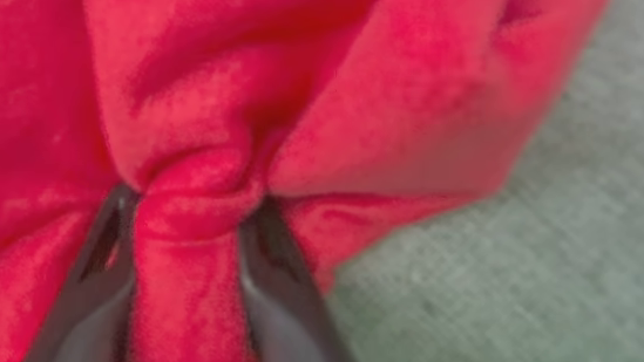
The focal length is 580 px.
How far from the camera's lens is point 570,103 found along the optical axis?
85 millimetres

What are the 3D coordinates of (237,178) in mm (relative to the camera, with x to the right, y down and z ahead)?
(-12, 0, 84)

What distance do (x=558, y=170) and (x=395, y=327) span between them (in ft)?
0.100

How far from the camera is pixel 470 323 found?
0.087 meters

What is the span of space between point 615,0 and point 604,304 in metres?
0.040

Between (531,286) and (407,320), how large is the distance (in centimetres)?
1.7

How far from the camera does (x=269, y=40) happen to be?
85mm

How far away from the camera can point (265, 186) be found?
0.086m

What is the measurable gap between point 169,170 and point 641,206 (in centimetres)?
6.3

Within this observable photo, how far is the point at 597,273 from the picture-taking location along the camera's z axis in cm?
8.5

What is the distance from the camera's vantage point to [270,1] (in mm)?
82

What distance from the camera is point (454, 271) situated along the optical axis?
88 millimetres

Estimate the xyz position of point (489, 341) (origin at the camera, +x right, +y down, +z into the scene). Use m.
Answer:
(0.022, 0.022, 0.087)

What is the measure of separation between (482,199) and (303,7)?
37mm

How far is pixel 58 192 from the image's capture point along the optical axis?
0.094m

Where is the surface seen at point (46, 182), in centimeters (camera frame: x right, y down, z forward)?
(-4.8, 0.0, 9.3)

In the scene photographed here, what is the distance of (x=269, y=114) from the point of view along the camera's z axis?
8.6 centimetres
